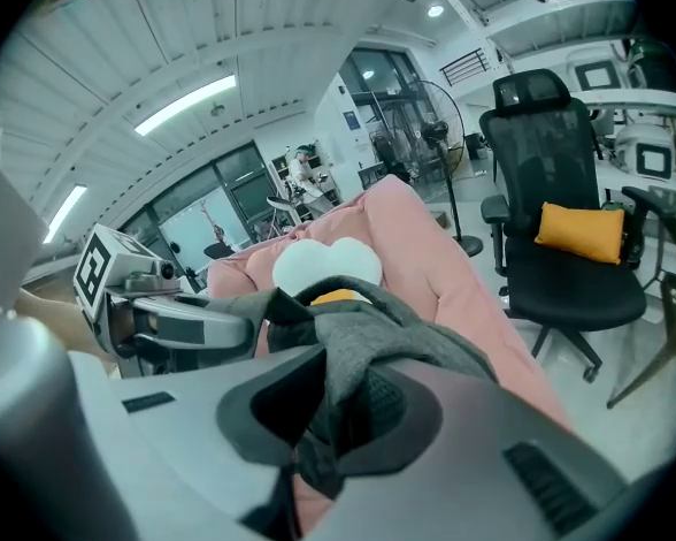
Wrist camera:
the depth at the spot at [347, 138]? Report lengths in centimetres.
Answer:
327.4 cm.
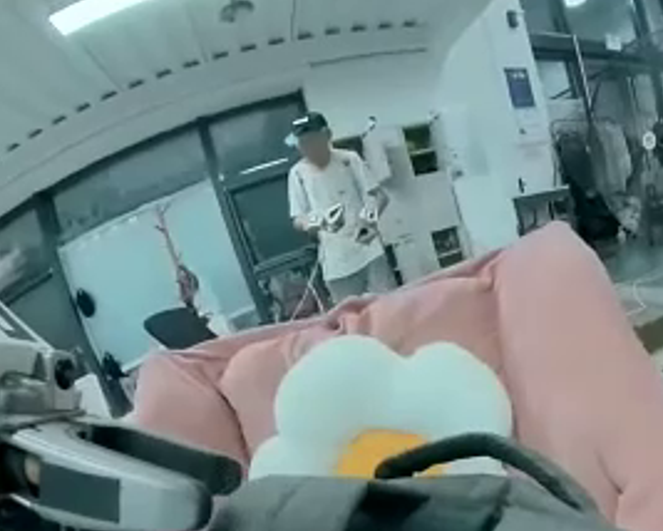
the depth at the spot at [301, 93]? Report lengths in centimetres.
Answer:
392.0 cm.
